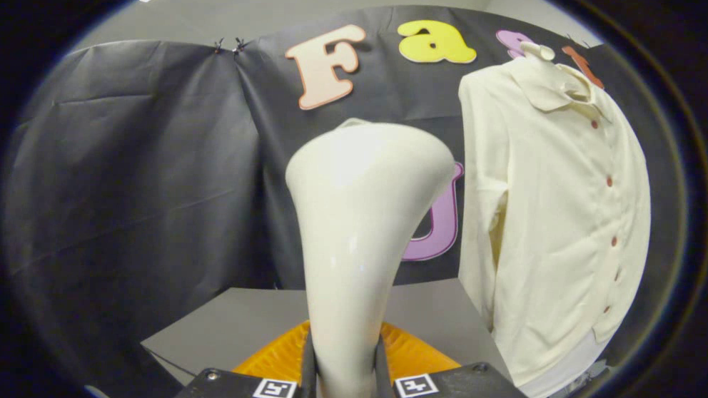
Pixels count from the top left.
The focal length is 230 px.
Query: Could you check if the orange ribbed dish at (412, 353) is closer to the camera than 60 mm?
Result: nope
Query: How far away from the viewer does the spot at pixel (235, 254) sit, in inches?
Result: 23
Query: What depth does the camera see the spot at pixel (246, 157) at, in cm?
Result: 66
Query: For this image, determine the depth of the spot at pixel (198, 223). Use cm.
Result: 54
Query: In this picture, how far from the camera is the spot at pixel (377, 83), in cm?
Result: 58
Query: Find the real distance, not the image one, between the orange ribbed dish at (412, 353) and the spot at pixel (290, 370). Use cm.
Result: 6
